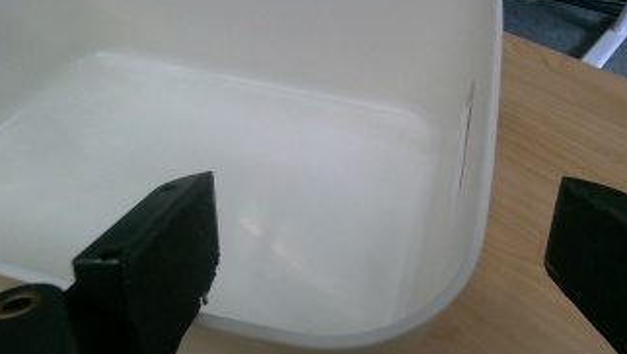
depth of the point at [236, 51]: 27.5 cm
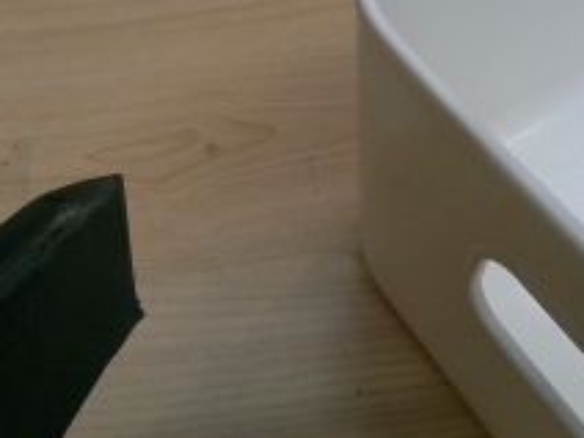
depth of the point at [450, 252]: 10.7 cm
